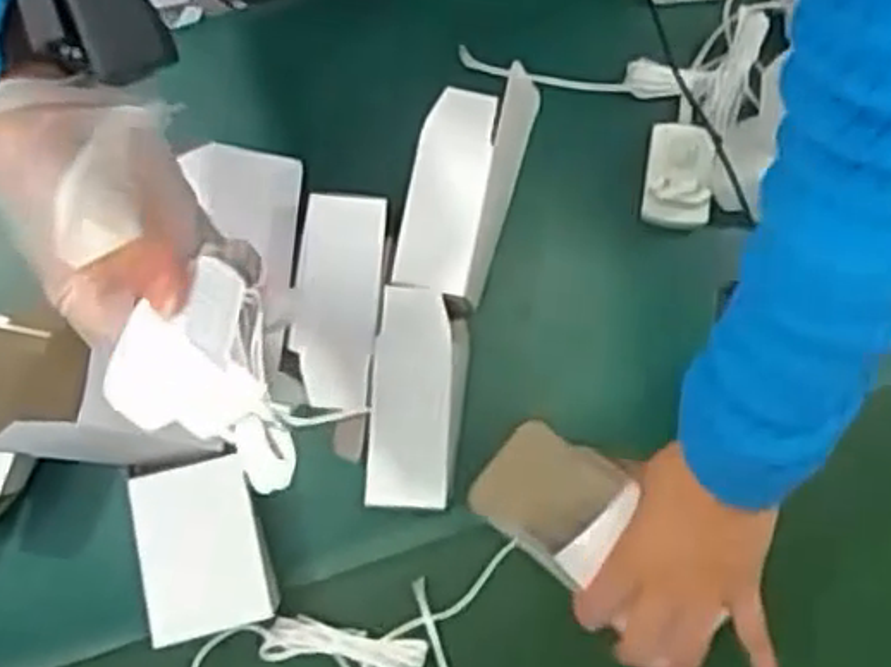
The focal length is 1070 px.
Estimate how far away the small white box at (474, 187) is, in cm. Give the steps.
Opposite edges: (518, 66), (449, 300)
Physical size ~ 14.3 cm
Size in pixels = sqrt((518 - 449)**2 + (300 - 66)**2) = 244 px
Depth = focal length * physical size / size in pixels = 1070 * 14.3 / 244 = 62.7 cm
